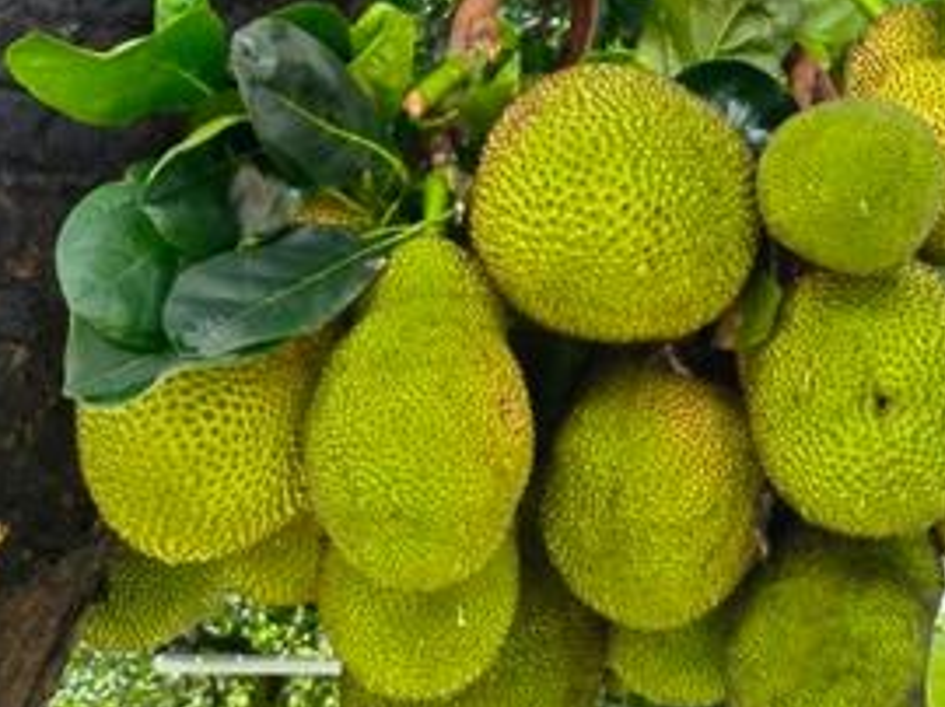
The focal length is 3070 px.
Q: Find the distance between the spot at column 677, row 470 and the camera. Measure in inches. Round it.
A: 104
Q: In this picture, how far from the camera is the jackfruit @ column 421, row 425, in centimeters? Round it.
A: 258
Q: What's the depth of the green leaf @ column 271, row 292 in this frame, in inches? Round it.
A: 103
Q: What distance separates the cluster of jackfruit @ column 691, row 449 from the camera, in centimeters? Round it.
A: 264
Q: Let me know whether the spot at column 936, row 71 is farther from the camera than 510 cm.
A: No
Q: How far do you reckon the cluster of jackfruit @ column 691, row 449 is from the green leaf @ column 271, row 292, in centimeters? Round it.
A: 38
